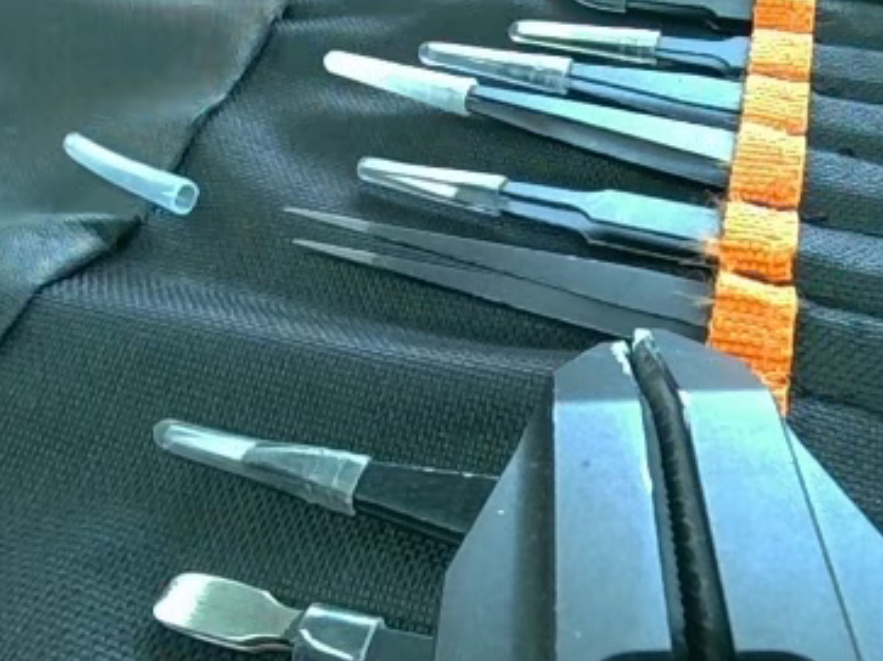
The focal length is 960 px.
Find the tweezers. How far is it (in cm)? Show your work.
Pixel: (604, 297)
Opposite edges: (297, 245), (706, 315)
Size in pixels = √((706 - 297)² + (315 - 245)²) = 415 px
True size ≈ 5.9 cm
Distance = focal length · true size / size in pixels = 960 · 5.9 / 415 = 13.6 cm
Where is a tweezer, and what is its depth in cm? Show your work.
Pixel: (657, 91)
Opposite edges: (422, 60), (740, 105)
Size in pixels = √((740 - 422)² + (105 - 60)²) = 321 px
True size ≈ 5.2 cm
Distance = focal length · true size / size in pixels = 960 · 5.2 / 321 = 15.6 cm
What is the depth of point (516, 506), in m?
0.072
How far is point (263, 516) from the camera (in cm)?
11.0
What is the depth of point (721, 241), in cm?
12.8
